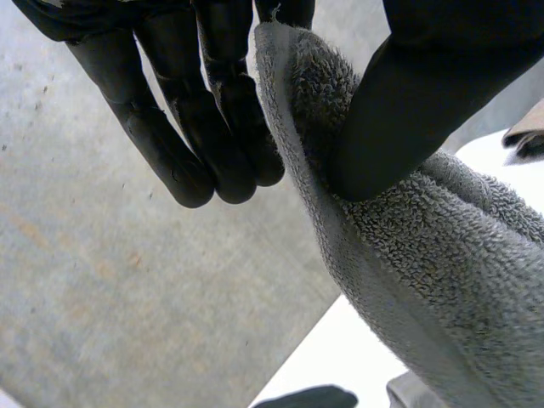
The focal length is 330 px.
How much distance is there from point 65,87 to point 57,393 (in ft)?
1.997

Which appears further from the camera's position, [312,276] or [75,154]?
[312,276]

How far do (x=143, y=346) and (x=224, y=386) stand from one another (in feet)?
0.652

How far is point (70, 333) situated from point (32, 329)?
0.213 feet

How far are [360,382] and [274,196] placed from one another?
0.435 m

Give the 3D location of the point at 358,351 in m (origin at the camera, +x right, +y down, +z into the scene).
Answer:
(0.158, 0.267, 0.613)

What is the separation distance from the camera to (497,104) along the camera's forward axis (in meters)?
1.076

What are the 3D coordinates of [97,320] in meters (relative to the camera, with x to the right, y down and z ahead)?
(-0.353, 0.228, 0.667)

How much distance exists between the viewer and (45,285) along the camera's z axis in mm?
646

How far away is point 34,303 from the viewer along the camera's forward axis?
25.09 inches

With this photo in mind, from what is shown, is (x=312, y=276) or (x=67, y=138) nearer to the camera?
(x=67, y=138)

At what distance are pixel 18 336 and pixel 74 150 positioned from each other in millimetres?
374

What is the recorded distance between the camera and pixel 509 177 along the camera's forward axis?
0.717 meters

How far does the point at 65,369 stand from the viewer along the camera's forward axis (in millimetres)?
642

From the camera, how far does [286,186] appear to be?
2.707ft

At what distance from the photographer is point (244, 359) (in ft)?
2.458

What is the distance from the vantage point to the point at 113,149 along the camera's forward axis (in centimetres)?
70.7

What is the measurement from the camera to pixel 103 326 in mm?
670

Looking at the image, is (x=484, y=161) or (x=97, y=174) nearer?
(x=97, y=174)

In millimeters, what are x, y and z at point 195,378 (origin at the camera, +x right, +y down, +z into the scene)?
(-167, 370, 713)

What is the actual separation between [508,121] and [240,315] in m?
1.053
